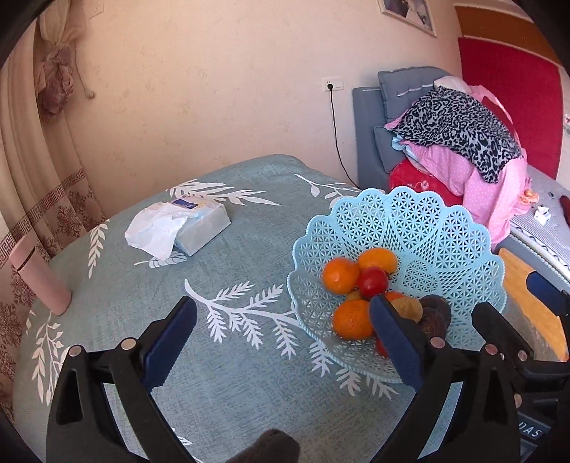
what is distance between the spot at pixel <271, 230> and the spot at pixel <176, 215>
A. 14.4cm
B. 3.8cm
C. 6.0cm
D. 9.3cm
A
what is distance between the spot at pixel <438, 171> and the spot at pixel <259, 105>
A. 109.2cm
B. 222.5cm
A
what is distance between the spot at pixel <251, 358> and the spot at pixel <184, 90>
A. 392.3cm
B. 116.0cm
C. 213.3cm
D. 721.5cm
B
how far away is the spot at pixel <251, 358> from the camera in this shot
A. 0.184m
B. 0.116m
A
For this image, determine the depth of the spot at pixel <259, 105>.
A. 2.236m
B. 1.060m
B
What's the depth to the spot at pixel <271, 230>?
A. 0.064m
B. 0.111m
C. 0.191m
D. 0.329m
D
